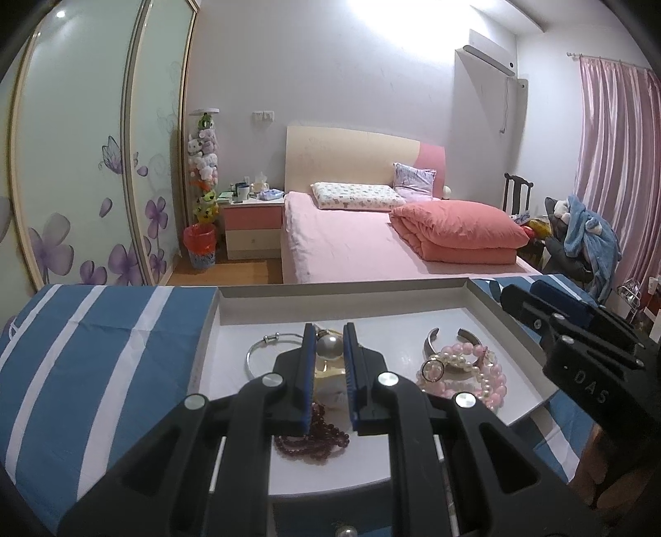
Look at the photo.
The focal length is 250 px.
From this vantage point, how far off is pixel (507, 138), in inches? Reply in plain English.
The camera sees pixel (507, 138) at a depth of 80.8 in.
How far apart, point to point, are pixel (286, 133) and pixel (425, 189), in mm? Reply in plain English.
The distance from pixel (286, 133) to pixel (425, 189) is 1234 mm.
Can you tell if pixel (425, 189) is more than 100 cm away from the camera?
yes
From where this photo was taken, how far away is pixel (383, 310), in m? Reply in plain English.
The z-distance from the camera to pixel (383, 310) is 0.284 m.
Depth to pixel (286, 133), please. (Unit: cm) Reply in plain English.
Pixel (286, 133) has a depth from the camera of 175.9 cm.
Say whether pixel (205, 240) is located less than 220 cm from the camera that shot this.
yes
